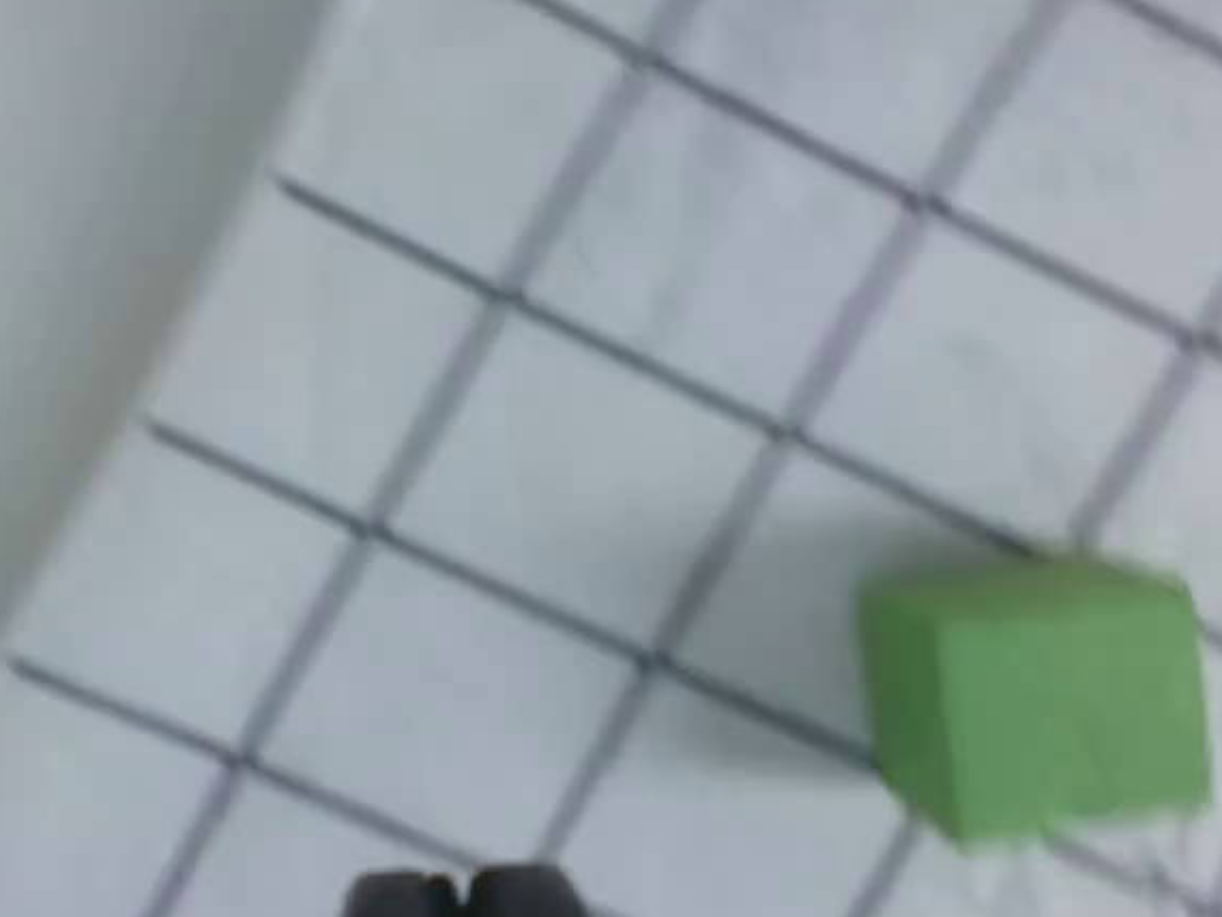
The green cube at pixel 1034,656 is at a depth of 26 cm.
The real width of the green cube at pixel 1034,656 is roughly 4 cm.
